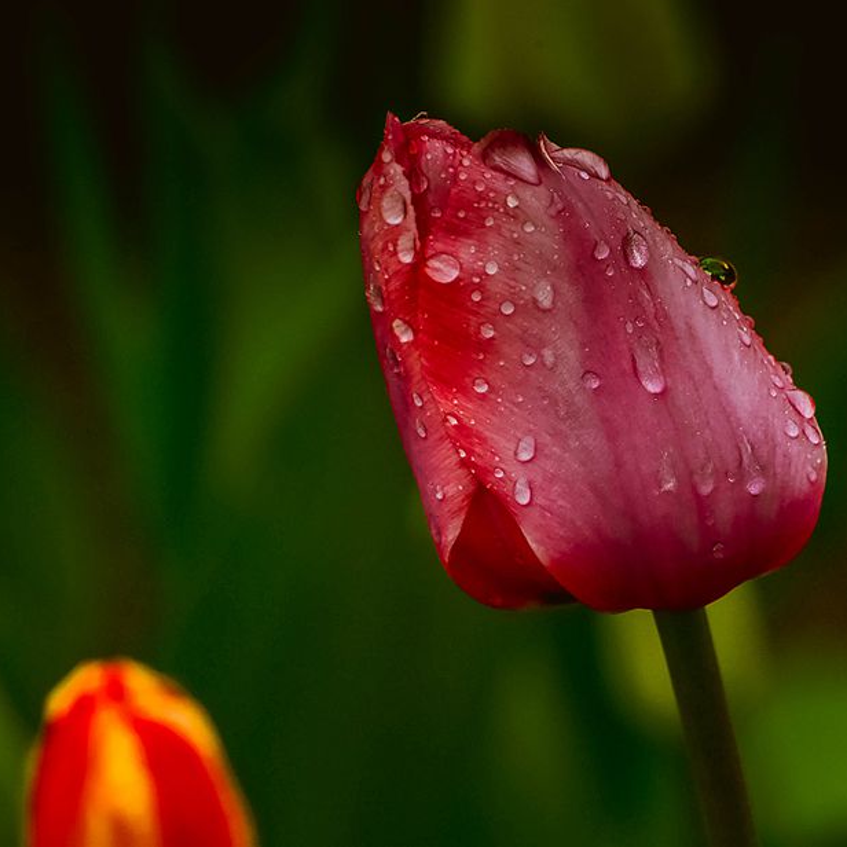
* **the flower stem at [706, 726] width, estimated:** 0.5 centimeters
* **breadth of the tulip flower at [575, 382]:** 4.0 centimeters
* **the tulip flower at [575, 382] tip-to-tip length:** 6.2 centimeters
